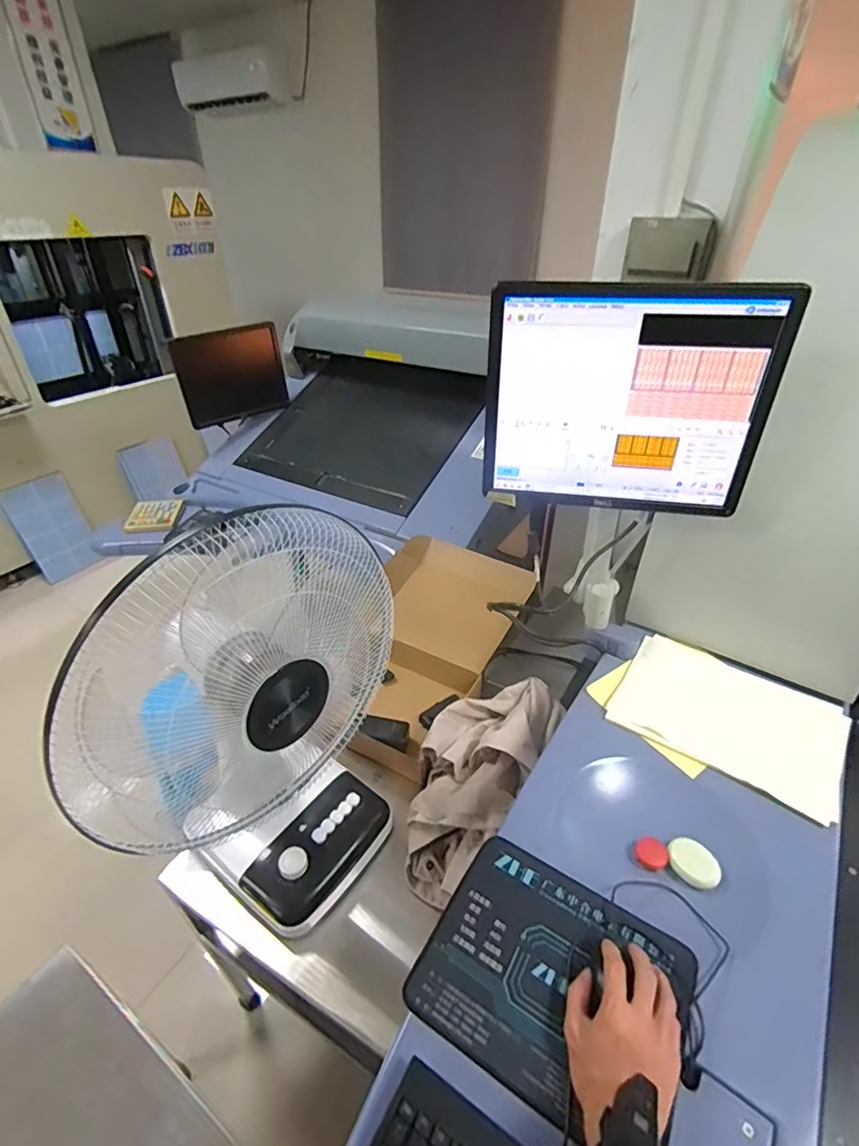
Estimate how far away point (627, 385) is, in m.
0.707
